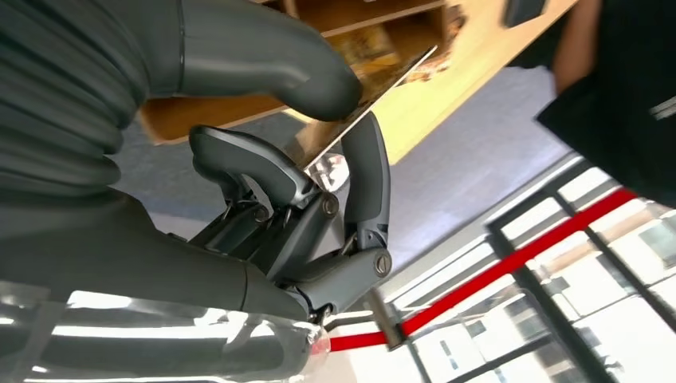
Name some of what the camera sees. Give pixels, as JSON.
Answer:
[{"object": "card", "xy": [371, 100]}]

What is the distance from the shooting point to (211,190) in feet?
4.759

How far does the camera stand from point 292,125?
1.337 m

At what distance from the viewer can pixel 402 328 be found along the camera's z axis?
1.163 metres
